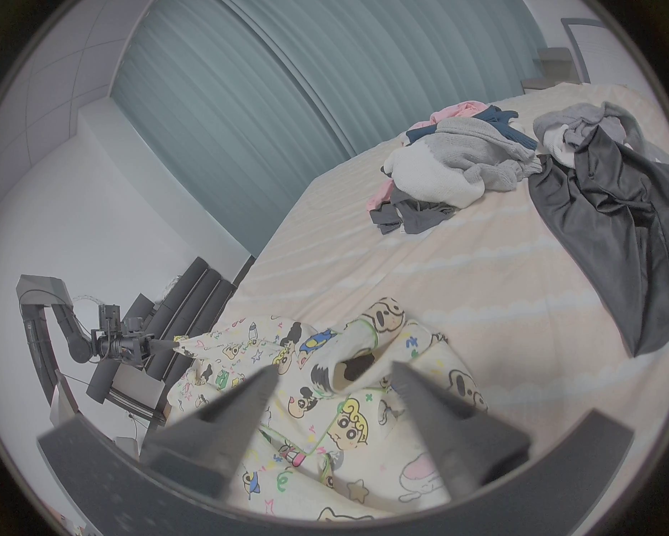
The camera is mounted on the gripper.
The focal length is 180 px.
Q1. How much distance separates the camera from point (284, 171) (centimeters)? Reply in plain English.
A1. From the viewpoint of this photo, point (284, 171) is 141.0 cm away.

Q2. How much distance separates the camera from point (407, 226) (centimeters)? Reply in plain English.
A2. From the viewpoint of this photo, point (407, 226) is 29.3 cm away.

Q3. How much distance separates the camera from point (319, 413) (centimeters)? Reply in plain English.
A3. From the viewpoint of this photo, point (319, 413) is 16.2 cm away.

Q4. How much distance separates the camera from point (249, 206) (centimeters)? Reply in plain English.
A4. From the viewpoint of this photo, point (249, 206) is 171.9 cm away.

